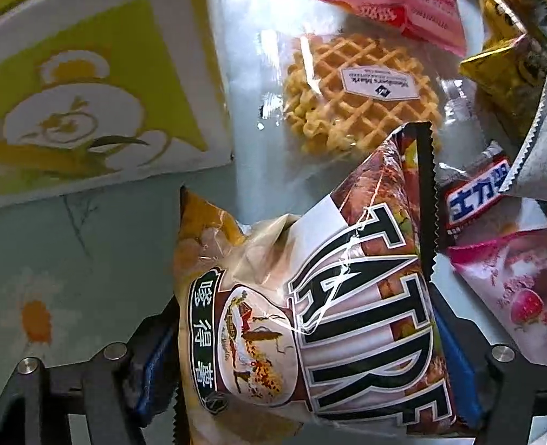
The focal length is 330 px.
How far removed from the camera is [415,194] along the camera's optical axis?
0.087 meters

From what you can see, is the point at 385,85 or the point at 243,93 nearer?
the point at 385,85

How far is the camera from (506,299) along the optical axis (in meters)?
0.129

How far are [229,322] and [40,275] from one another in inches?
5.34

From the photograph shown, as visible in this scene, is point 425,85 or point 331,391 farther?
point 425,85

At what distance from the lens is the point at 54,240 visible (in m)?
0.154

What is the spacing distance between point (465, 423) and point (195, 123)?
132mm

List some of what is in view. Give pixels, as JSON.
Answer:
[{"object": "yellow-green cardboard box", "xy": [56, 96]}]

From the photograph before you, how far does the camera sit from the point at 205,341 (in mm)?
83

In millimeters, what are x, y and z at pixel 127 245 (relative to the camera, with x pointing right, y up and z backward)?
(-73, -12, -154)

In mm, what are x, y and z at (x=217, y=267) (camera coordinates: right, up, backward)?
(-16, -13, -95)

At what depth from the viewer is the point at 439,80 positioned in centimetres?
17.6

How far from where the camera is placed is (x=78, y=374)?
0.072m

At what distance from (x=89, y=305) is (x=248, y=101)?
136mm

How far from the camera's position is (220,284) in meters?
0.090

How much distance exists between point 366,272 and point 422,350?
2.4cm

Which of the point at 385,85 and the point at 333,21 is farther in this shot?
the point at 333,21

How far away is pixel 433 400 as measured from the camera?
0.064m
